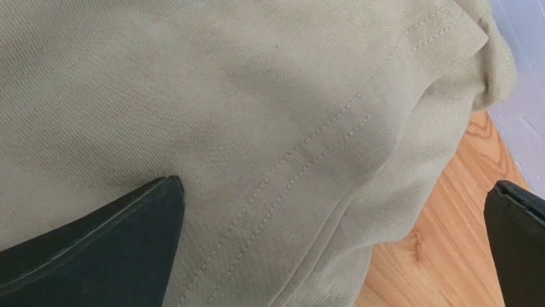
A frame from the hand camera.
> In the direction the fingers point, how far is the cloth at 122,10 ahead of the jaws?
Approx. 3.0 cm
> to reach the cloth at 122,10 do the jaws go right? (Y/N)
N
